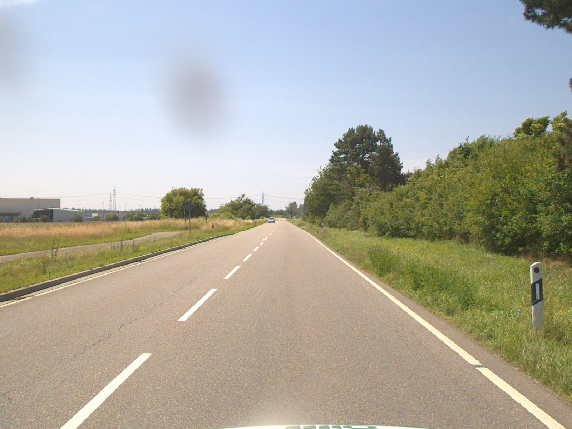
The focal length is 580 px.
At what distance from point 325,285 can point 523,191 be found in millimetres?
7545

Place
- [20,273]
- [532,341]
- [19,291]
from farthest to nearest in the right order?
[20,273] → [19,291] → [532,341]

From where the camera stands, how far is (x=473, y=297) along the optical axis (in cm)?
881

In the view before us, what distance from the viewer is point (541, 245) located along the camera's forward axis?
16494mm

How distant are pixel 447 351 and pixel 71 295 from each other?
8517 millimetres

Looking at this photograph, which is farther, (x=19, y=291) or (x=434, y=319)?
(x=19, y=291)

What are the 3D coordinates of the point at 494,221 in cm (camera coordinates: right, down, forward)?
(688, 21, 1888)

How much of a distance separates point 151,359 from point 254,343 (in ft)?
4.26

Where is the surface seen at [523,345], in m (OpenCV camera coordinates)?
(2.57, 1.35, 6.19)

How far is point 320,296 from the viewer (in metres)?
11.2

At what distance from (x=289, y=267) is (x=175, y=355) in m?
11.3

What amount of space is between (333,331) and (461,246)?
15.0 m

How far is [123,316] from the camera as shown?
924 cm

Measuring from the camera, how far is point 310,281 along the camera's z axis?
1387cm

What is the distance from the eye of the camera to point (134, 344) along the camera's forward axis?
23.4ft

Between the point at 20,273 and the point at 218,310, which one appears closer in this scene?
the point at 218,310

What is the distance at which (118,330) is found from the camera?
8192 mm

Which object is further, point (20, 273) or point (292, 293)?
point (20, 273)

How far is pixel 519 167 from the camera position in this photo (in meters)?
18.5

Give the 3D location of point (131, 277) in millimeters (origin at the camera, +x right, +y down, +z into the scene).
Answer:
(-4194, 1631, 15772)

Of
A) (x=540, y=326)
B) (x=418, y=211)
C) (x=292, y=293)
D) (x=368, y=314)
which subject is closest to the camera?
(x=540, y=326)

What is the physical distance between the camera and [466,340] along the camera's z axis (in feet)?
23.0

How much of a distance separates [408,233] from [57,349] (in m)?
29.1
